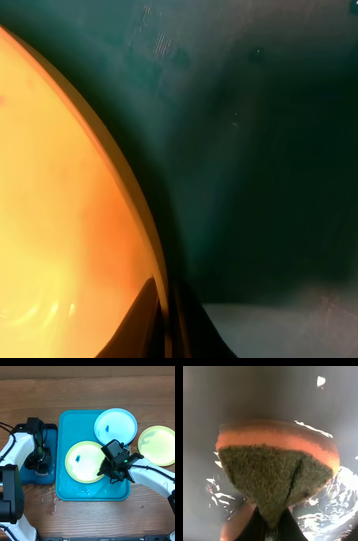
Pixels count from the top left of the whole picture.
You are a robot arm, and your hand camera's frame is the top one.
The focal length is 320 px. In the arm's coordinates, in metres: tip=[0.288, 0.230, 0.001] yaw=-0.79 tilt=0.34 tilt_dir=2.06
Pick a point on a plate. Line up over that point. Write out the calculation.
Plate: pixel (1, 200)
Spot straight below the gripper: (171, 283)
Offset right in the picture ≈ -0.061 m
Offset up in the picture ≈ 0.021 m
Picture right, in the arm's axes = (cos(yaw), sin(yaw)) = (cos(-0.79), sin(-0.79)) = (0.704, -0.710)
Picture up, in the arm's axes = (-sin(yaw), cos(yaw)) = (0.710, 0.704)
Move = offset right · picture right + offset up · picture up = -0.061 · (0.704, -0.710) + 0.021 · (0.710, 0.704) = (-0.028, 0.058) m
Goal = tip + move = (0.288, 0.230) + (-0.028, 0.058) = (0.260, 0.288) m
Length of the move = √((-0.028)² + 0.058²) = 0.064 m
Lined up before the move (within 0.02 m)? 0.064 ≥ 0.02, so no
